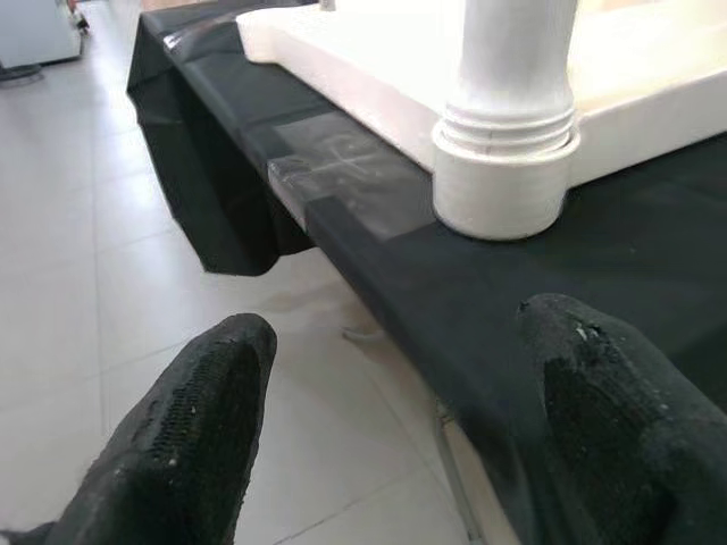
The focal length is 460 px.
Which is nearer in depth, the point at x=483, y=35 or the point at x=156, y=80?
point at x=483, y=35
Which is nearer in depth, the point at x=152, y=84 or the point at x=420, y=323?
point at x=420, y=323
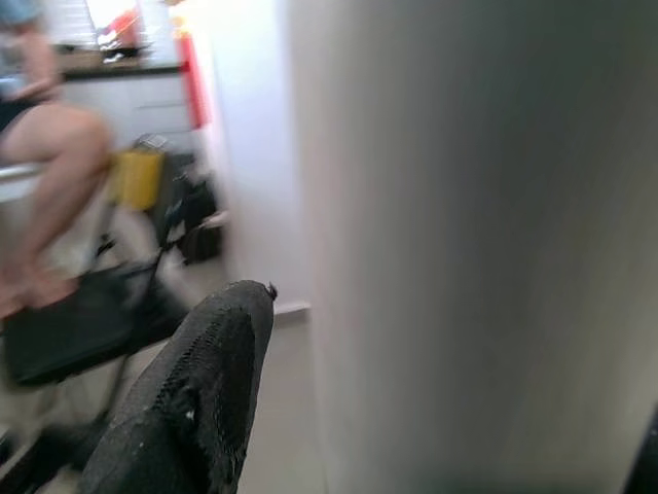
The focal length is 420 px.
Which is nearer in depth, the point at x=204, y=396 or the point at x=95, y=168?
point at x=204, y=396
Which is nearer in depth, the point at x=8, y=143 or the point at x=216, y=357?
point at x=216, y=357
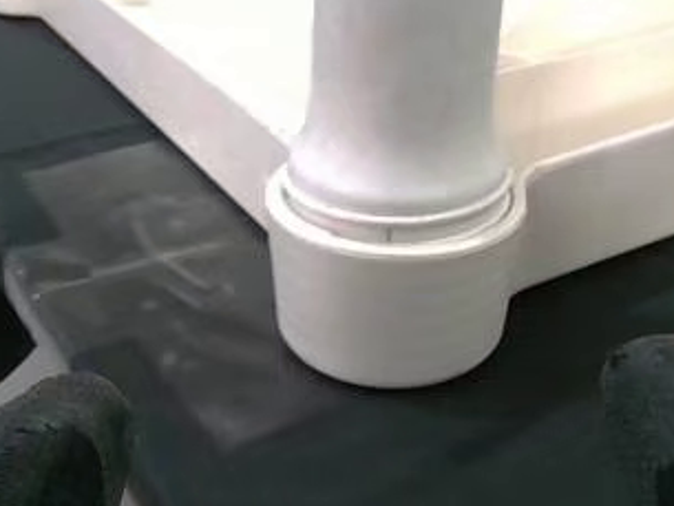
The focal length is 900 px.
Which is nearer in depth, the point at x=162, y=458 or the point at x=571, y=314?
point at x=162, y=458
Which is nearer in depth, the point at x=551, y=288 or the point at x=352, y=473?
point at x=352, y=473
